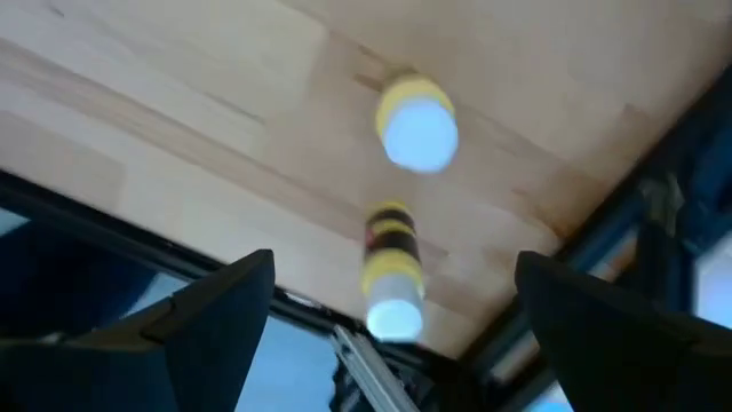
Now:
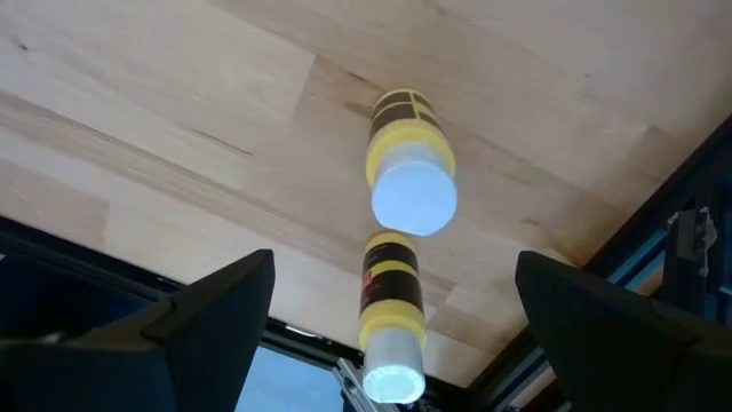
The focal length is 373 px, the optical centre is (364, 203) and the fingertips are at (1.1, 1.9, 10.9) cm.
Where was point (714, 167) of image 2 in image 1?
[682, 143]
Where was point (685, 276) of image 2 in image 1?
[656, 238]
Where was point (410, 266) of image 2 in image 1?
[409, 228]
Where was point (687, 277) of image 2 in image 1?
[658, 239]
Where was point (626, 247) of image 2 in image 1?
[606, 218]
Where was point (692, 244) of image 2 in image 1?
[663, 211]
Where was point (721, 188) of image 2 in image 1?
[686, 160]
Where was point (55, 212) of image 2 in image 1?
[72, 174]
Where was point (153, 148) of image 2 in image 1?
[171, 111]
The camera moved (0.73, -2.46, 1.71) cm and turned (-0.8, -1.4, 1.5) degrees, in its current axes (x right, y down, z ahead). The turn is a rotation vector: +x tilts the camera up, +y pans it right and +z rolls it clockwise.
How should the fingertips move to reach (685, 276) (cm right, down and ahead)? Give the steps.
Same point in image 1: (656, 238)
Lens distortion: small
Corrected for the turn = (656, 238) rotated by (0.8, 1.4, -1.5) degrees = (671, 225)
Shift in y = 225 - 276 = -51 px
Pixels from centre = 225 - 203 = 22 px
Depth = (focal length * move down - pixels from centre * move ahead) / shift = (373 * (-2.46) - 22 * 1.71) / (-51) = (-917.58 - 37.62) / (-51) = -955.2 / (-51) = 18.7 cm
Right of the camera ≈ 16.3 cm
Down from the camera ≈ 3.7 cm
From the fingertips = (right, down, depth) - fingertips = (16.3, 3.7, 18.7) - (1.1, 1.9, 10.9) = (15.2, 1.8, 7.8) cm
Is that point where the fingertips would close? no
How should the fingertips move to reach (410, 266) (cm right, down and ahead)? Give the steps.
Same point in image 1: (409, 228)
Lens distortion: small
Corrected for the turn = (409, 228) rotated by (0.8, 1.4, -1.5) degrees = (419, 222)
Shift in y = 222 - 266 = -44 px
Pixels from centre = 222 - 203 = 19 px
Depth = (focal length * move down - pixels from centre * move ahead) / shift = (373 * (-2.46) - 19 * 1.71) / (-44) = (-917.58 - 32.49) / (-44) = -950.07 / (-44) = 21.6 cm
Right of the camera = (x - centre x) * depth / focal length = (410 - 364) * 21.6 / 373 = 2.7 cm
Down from the camera = (y - centre y) * depth / focal length = (266 - 203) * 21.6 / 373 = 3.6 cm
From the fingertips = (right, down, depth) - fingertips = (2.7, 3.6, 21.6) - (1.1, 1.9, 10.9) = (1.6, 1.7, 10.7) cm
Is that point where the fingertips would close? no
